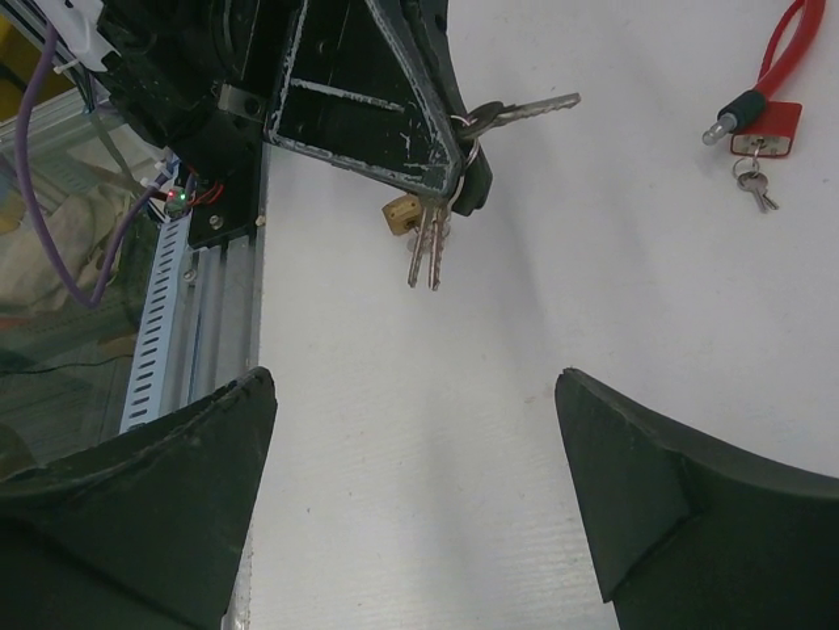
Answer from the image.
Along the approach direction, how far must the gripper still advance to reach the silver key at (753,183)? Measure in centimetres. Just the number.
19.0
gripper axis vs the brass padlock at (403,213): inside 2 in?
No
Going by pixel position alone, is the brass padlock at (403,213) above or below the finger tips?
Above
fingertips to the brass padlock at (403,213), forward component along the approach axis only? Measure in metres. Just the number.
0.232
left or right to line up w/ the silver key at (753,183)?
right
